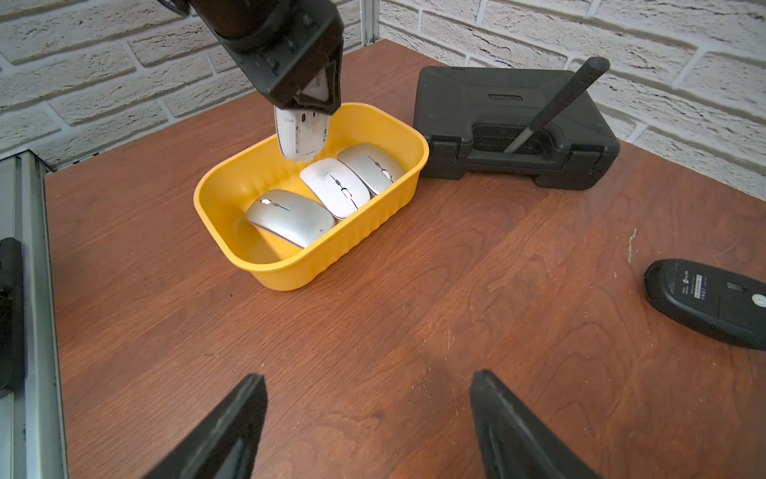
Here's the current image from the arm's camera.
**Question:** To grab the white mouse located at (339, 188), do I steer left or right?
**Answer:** left

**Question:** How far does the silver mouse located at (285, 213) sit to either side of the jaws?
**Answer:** 0.099 metres to the left

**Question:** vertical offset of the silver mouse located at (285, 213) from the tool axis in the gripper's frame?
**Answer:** 0.028 metres down

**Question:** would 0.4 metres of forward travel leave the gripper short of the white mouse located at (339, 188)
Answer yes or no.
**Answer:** no

